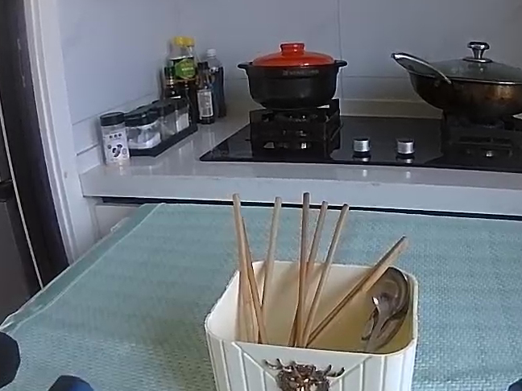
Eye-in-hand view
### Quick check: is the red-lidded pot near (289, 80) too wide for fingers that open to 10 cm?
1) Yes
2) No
1

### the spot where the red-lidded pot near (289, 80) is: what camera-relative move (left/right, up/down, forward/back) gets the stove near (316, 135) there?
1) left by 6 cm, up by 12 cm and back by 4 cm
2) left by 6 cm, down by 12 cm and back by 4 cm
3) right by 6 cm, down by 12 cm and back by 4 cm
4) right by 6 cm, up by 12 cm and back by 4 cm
1

